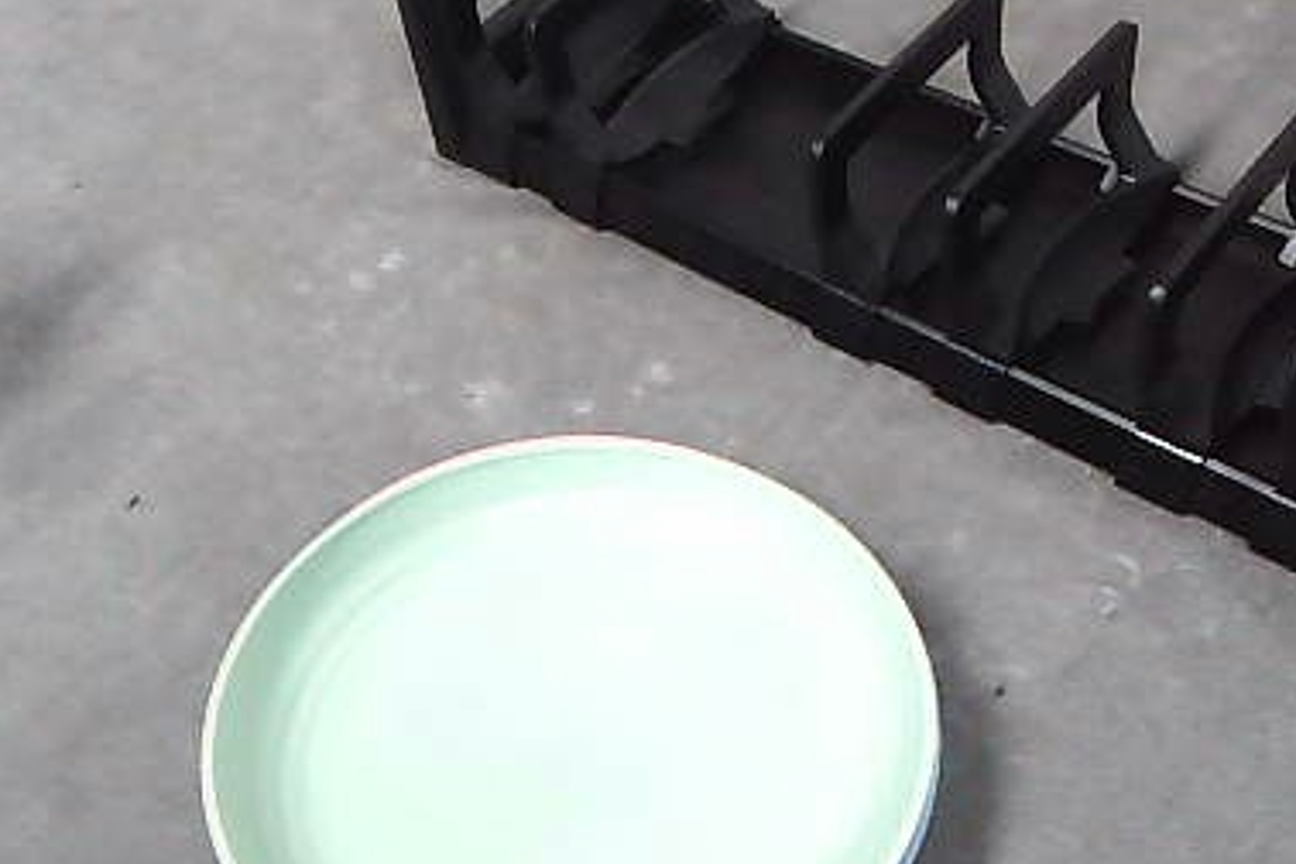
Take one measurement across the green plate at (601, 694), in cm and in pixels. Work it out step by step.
Real size ≈ 20.2 cm
Edge pixels: (203, 733), (933, 764)
Size in pixels = √((933 - 203)² + (764 - 733)²) = 731 px
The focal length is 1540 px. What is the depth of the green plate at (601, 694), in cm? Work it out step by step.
Distance from the camera = focal length × real size / size in pixels = 1540 × 20.2 / 731 = 42.6 cm
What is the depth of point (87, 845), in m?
0.46
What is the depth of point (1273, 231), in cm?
51.0
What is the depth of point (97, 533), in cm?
53.4
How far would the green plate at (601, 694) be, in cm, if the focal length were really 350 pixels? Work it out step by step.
Distance from the camera = focal length × real size / size in pixels = 350 × 20.2 / 731 = 9.7 cm
